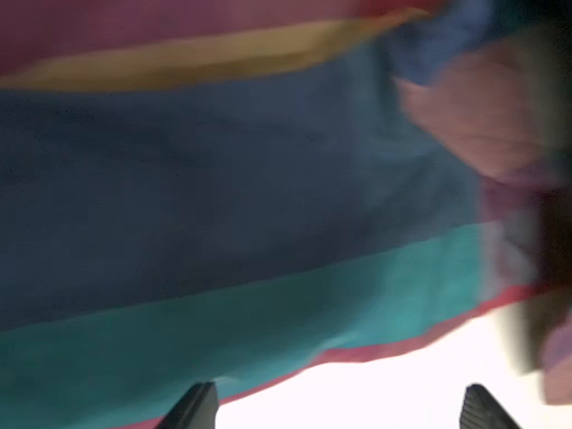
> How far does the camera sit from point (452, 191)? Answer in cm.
~13.6 centimetres
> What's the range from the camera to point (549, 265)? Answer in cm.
~15.6 centimetres
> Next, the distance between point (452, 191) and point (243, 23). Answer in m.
~0.093 metres
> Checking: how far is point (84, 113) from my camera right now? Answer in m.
~0.121 metres
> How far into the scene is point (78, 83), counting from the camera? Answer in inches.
~4.9 inches
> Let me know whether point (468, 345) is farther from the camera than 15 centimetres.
yes
